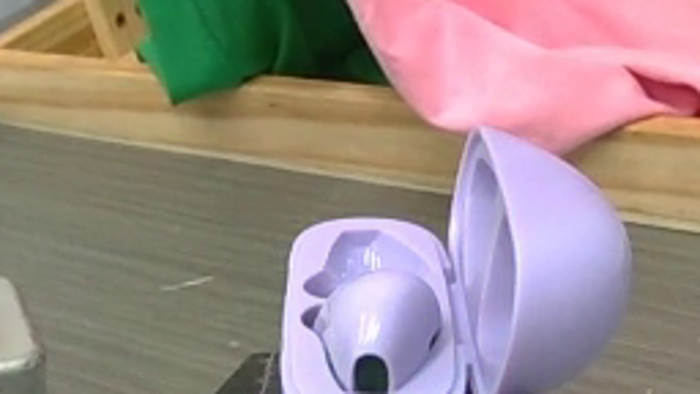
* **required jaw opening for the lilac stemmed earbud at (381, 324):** 13 millimeters
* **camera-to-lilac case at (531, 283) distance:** 108 millimeters
